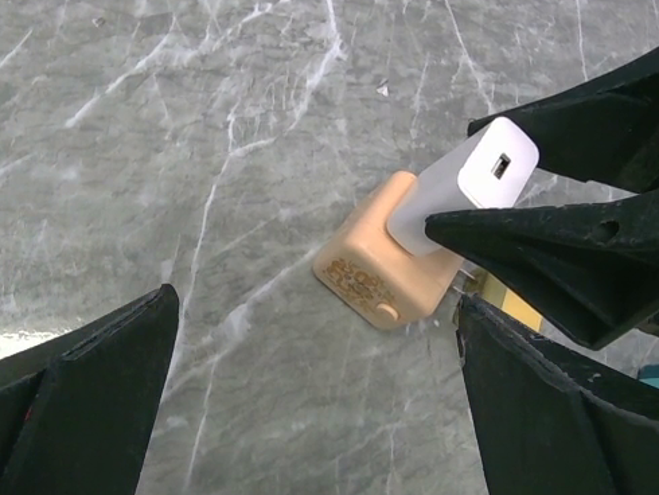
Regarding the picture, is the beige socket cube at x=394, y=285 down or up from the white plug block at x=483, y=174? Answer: down
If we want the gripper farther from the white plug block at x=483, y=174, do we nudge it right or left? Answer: left
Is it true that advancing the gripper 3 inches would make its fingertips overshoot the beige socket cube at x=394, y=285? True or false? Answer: true
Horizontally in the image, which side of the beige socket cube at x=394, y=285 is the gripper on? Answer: left
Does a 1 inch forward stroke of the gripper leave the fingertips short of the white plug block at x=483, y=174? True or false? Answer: true
